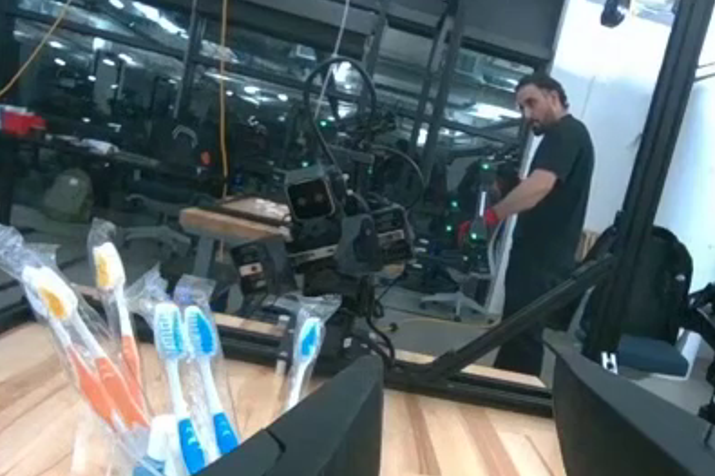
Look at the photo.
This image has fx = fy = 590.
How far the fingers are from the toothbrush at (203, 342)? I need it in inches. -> 10.1 in
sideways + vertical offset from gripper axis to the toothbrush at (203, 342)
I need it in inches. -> left by 5.2 in, down by 3.6 in
